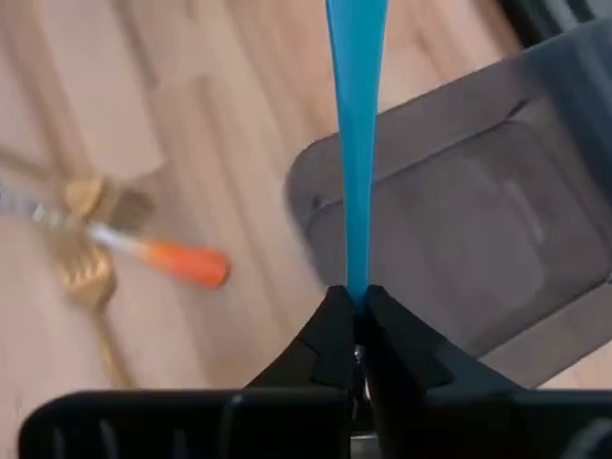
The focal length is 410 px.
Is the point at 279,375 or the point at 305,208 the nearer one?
the point at 279,375

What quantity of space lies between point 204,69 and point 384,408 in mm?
242

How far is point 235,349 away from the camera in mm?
229

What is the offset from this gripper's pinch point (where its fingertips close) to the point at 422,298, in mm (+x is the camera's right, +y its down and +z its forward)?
(53, 21, 130)

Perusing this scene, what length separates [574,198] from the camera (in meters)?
0.26

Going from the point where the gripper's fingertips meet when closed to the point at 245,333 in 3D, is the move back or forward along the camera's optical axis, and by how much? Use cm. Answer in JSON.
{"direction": "forward", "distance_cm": 12.3}

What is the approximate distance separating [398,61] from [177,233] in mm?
180

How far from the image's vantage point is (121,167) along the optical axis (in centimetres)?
24.9

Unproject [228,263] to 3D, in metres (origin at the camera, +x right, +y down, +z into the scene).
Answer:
(-0.044, 0.019, 0.238)

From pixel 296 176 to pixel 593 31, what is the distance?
6.66 inches

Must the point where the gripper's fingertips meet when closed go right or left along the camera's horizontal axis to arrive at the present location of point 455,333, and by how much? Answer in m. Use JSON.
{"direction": "right", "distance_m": 0.071}

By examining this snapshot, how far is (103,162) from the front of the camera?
0.816ft

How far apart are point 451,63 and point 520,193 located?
0.324 ft

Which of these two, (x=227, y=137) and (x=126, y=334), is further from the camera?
(x=227, y=137)

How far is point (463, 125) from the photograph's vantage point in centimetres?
26.4

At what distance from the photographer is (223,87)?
0.863ft

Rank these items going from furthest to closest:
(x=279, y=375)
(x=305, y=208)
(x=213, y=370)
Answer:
(x=305, y=208) → (x=213, y=370) → (x=279, y=375)

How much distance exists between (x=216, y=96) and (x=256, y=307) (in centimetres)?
13.4

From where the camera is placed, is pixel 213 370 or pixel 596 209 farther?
pixel 596 209

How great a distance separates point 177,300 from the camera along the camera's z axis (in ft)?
0.77

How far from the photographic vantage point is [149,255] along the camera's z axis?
236 mm

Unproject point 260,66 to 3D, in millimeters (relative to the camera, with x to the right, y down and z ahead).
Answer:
(-29, -104, 267)

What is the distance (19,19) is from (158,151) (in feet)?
0.41

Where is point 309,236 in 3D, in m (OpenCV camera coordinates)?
(0.002, 0.004, 0.245)

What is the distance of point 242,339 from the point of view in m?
0.23

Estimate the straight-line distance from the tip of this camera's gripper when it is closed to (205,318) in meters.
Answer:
0.14

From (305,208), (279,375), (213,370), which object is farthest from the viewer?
(305,208)
